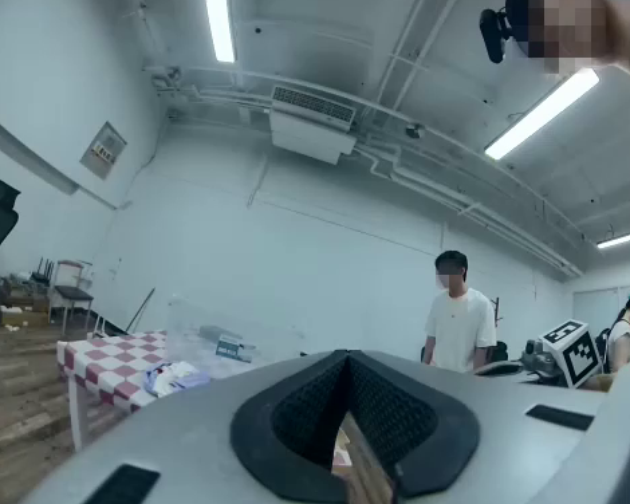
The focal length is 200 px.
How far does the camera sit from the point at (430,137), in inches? around 86.2 in
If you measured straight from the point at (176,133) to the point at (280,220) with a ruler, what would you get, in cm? around 219.0 cm
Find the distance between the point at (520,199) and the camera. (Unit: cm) around 221.8 cm
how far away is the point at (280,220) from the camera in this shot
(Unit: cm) around 240.6 cm
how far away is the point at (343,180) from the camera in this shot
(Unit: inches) around 102.4 in
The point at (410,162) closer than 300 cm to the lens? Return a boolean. true
